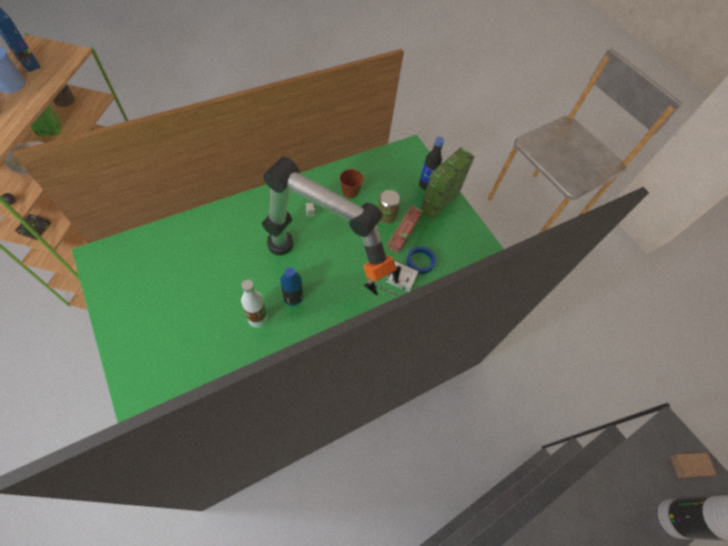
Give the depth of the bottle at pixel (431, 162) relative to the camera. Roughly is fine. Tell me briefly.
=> 1.6 m or so.
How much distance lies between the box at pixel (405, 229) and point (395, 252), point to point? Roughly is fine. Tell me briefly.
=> Around 0.1 m, point to point.
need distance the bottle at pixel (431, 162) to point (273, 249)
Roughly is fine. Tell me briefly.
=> approx 0.6 m
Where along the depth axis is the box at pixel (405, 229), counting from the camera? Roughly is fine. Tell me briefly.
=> Roughly 1.6 m from the viewpoint.
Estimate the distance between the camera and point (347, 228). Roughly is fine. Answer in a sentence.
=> Its depth is about 1.6 m.
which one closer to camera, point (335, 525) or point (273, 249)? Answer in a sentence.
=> Point (273, 249) sits closer.
